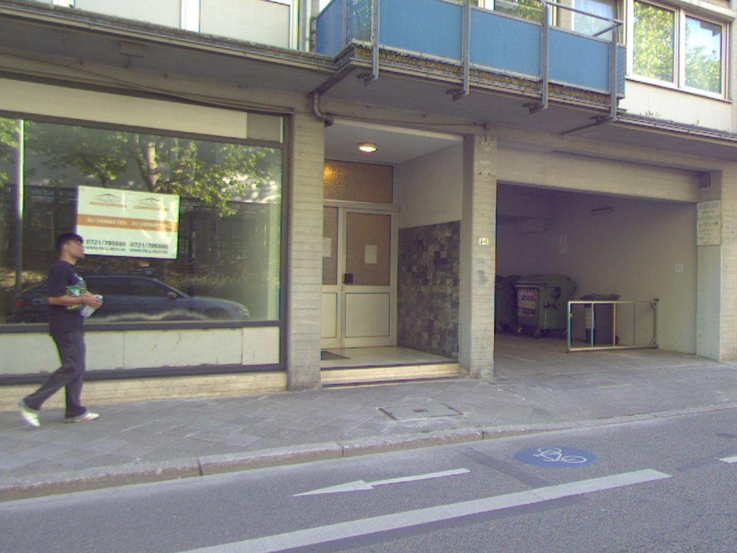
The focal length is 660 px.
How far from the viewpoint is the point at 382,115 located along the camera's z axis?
8901 millimetres

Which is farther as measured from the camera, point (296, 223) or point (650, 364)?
point (650, 364)

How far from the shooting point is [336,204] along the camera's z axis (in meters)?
11.2

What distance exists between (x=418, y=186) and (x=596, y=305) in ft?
17.7

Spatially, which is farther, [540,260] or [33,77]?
[540,260]

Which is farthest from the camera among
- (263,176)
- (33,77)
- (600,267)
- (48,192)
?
(48,192)

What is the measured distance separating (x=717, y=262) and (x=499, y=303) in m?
5.90

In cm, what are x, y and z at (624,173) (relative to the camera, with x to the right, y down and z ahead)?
(450, -174, 1111)

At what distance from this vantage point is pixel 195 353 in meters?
8.14

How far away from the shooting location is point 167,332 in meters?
8.01

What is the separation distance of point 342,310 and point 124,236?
4187 mm

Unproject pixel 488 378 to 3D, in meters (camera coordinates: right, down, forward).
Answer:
(1.69, 1.37, 9.13)

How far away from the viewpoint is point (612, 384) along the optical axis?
28.9 ft

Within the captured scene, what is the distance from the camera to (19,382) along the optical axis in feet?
21.2

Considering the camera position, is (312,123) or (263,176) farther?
(263,176)

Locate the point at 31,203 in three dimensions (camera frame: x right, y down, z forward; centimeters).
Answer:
(-841, -178, 1831)

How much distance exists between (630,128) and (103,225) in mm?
7197

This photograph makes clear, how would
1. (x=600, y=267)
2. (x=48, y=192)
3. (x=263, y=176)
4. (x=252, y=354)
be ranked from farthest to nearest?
(x=48, y=192), (x=600, y=267), (x=263, y=176), (x=252, y=354)

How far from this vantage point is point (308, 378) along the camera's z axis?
27.8ft

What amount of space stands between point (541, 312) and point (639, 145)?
5226mm

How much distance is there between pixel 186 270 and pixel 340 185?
7654mm

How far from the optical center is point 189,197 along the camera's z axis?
50.3 ft

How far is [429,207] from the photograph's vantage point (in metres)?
10.4
